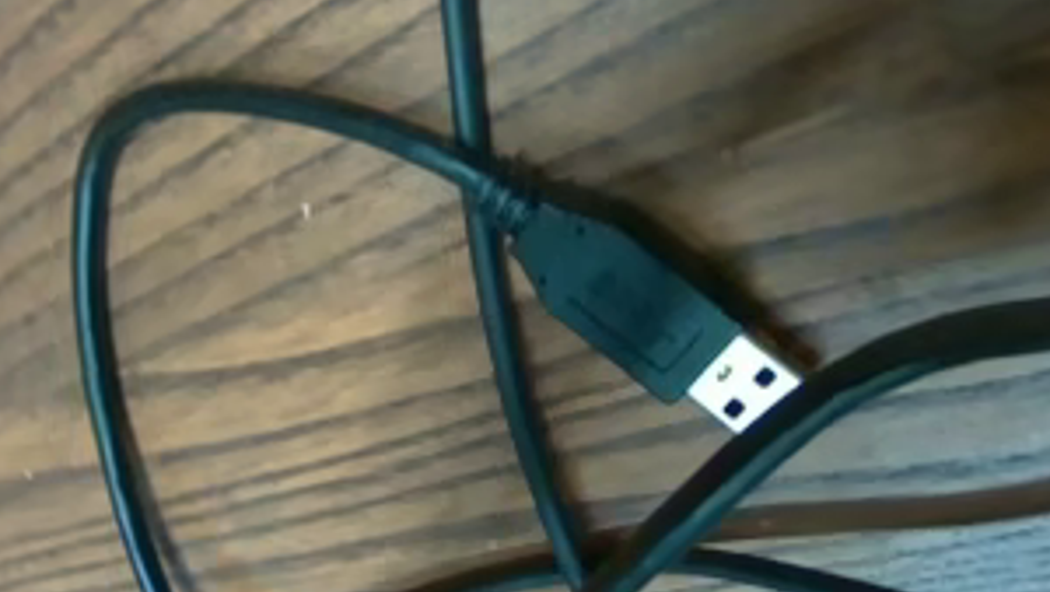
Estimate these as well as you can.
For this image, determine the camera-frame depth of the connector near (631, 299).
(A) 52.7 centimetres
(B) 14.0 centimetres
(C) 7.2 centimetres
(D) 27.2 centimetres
B
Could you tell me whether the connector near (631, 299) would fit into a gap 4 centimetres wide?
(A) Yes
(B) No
A
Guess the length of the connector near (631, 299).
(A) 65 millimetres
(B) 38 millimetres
B
